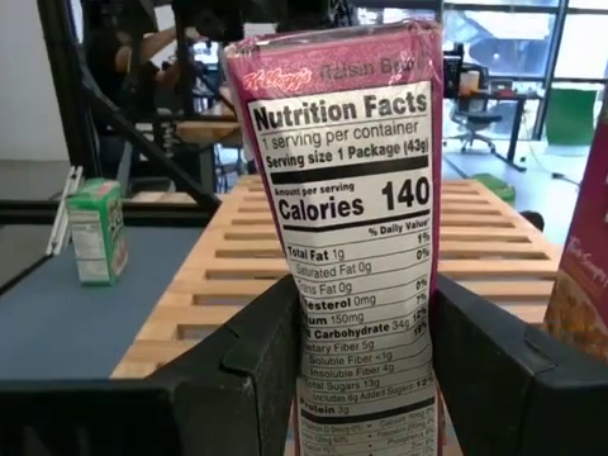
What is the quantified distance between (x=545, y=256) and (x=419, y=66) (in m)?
0.243

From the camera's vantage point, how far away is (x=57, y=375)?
40.7 centimetres

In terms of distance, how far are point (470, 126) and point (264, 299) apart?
473.8cm

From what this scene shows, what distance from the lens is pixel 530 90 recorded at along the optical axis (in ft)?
14.237

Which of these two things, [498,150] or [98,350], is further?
[498,150]

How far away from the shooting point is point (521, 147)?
445.8 centimetres

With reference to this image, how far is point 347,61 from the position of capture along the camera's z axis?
0.075 metres

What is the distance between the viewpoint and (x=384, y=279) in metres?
0.088

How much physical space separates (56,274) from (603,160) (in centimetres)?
64.0

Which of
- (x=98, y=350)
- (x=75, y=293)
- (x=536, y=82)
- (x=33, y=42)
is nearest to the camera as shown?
(x=98, y=350)

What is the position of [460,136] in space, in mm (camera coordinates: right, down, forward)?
(1699, -995, 4339)

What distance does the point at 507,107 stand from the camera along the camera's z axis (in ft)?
13.984

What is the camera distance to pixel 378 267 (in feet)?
0.284

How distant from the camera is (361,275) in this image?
0.285ft

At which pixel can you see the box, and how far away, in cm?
(366, 316), 9.0 cm

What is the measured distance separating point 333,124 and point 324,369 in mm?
54

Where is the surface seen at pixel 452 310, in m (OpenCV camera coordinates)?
(0.032, 0.018, 0.085)

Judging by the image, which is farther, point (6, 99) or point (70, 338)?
point (6, 99)
